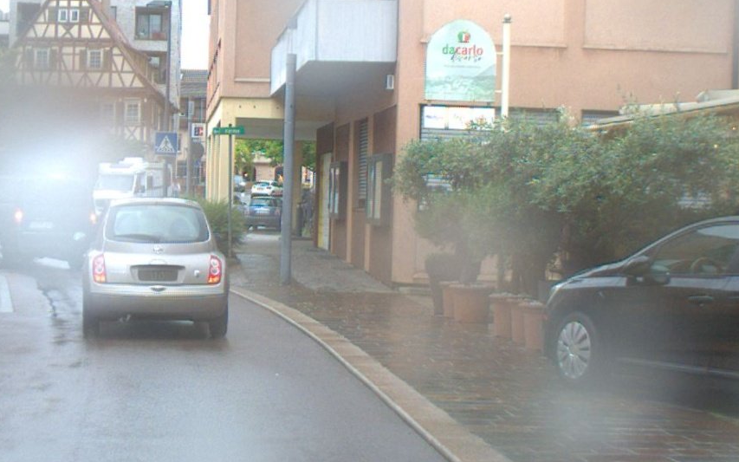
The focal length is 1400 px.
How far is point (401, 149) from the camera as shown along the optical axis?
23.8 metres

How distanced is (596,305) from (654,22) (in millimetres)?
13629

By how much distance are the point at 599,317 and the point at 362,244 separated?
16737 millimetres

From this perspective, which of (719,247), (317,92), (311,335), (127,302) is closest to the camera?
(719,247)

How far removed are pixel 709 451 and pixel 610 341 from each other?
281cm

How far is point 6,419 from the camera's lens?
9404 mm

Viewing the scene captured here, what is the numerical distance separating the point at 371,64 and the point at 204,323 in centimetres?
1009

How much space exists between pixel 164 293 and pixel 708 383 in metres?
6.43

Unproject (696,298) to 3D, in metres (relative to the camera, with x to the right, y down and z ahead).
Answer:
(1.50, 0.30, 6.71)

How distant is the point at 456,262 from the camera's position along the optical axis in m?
19.8

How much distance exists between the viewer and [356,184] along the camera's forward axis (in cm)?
2959

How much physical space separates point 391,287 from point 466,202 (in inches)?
246

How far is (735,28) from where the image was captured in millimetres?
24162

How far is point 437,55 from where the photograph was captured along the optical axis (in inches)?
800

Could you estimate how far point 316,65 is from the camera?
24.8 m

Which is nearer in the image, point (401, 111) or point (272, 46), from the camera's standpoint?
point (401, 111)

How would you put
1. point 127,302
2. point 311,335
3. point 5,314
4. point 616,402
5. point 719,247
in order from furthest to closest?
point 5,314, point 311,335, point 127,302, point 616,402, point 719,247

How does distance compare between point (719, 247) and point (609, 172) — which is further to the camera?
point (609, 172)

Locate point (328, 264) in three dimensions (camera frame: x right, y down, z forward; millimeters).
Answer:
(-851, 668, 29353)

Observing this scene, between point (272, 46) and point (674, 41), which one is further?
point (272, 46)

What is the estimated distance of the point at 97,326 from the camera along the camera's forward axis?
14994 mm

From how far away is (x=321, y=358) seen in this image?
1355cm

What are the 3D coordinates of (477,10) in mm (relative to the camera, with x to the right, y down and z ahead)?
(1811, -3556, 23924)
